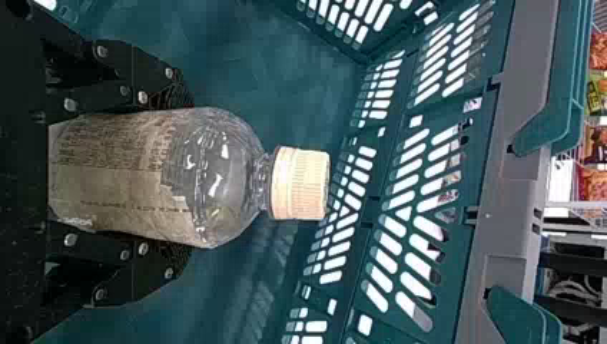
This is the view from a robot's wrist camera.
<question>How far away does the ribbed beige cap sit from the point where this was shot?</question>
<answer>14 cm</answer>
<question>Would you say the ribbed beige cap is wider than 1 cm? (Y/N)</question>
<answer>Y</answer>
